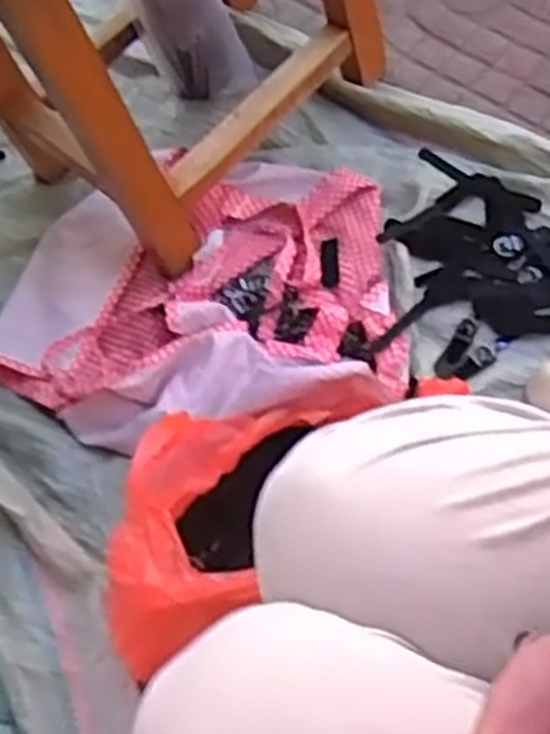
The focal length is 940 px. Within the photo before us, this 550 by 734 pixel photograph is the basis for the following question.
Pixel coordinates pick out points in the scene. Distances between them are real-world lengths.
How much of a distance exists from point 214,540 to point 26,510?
14.9cm

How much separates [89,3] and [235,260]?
1.246 feet

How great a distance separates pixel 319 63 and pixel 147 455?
0.428 metres

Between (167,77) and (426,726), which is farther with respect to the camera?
(167,77)

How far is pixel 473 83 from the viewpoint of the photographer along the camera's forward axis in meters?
0.910

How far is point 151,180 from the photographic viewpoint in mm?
751

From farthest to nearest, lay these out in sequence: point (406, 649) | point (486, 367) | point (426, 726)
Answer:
point (486, 367), point (406, 649), point (426, 726)

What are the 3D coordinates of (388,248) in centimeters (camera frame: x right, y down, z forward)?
(10.1, -10.5, 82.1)

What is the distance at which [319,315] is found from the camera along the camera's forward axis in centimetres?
81.2

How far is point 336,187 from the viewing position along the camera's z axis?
859 mm

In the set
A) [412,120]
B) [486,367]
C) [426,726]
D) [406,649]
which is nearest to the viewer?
[426,726]

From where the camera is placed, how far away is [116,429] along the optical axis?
0.808m

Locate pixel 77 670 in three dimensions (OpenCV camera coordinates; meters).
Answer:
(-0.135, 0.205, 0.713)

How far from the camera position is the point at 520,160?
834 mm

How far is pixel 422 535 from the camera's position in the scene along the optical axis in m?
0.357

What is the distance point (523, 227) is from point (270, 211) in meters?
0.232

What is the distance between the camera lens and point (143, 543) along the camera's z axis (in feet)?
1.923

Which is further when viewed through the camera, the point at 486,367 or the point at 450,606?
the point at 486,367

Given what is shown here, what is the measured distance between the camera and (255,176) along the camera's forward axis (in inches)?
34.28

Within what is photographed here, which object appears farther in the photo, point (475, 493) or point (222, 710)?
point (475, 493)

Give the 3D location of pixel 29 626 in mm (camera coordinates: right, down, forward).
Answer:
(-174, 181, 735)

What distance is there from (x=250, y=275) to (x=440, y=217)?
182mm

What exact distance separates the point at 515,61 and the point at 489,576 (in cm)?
69.2
